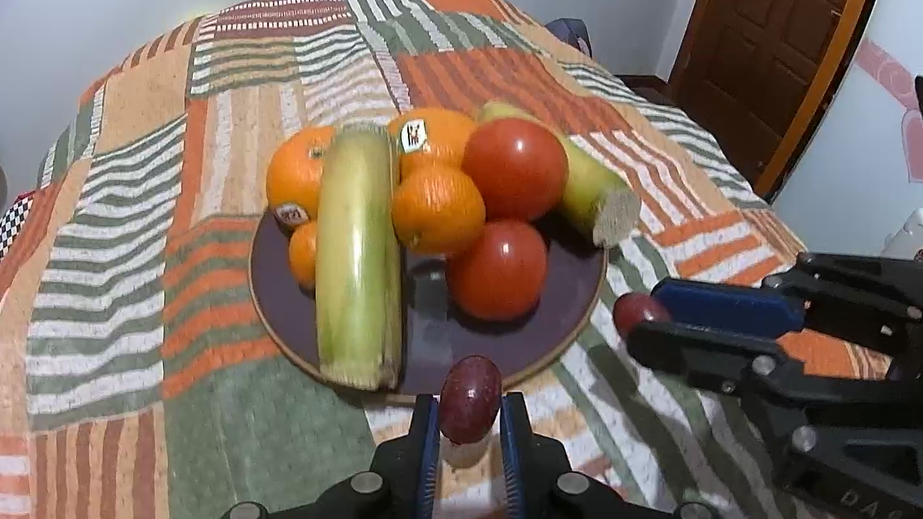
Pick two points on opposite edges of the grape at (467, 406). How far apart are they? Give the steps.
Actual size ≈ 2.9 cm
Edge pixels: (454, 444), (485, 357)
Size in the image = √((485 - 454)² + (444 - 357)²) = 92 px
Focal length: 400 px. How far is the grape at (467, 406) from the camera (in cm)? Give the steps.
Depth = focal length · actual size / size in the image = 400 · 2.9 / 92 = 12.6 cm
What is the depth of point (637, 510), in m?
0.071
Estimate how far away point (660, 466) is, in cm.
15.0
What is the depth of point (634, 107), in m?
0.344
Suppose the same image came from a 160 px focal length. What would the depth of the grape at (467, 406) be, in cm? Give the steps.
Depth = focal length · actual size / size in the image = 160 · 2.9 / 92 = 5.0 cm
